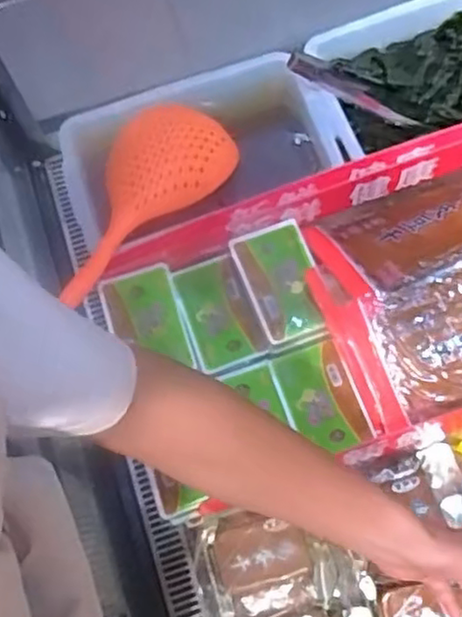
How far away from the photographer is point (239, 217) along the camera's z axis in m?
0.84

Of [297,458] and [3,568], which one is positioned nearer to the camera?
[3,568]

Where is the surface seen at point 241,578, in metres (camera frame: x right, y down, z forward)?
(0.011, 0.299, 0.712)

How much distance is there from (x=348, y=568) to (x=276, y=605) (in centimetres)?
9.2

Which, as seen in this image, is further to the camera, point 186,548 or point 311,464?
point 186,548

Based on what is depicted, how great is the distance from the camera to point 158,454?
1.504 ft

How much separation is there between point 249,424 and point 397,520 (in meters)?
0.15

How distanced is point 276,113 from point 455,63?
255 mm

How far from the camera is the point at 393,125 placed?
3.036 ft

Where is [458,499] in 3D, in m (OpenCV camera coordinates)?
(0.257, 0.215, 0.718)

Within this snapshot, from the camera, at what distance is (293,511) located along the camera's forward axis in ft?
1.61

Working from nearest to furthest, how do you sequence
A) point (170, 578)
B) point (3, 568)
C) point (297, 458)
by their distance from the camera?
point (3, 568) → point (297, 458) → point (170, 578)

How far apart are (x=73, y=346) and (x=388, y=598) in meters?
0.49

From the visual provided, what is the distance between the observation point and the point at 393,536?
0.51 meters

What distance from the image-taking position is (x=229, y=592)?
710mm

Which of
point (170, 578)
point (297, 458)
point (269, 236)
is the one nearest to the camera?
point (297, 458)

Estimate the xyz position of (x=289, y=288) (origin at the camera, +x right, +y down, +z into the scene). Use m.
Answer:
(0.070, -0.022, 0.809)

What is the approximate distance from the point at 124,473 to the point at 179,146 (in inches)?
15.80

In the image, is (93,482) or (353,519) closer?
(353,519)

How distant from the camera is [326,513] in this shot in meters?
0.49

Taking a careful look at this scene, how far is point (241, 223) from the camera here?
84.6 cm

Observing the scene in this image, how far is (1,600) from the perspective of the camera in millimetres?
353

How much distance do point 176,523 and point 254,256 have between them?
1.077 feet
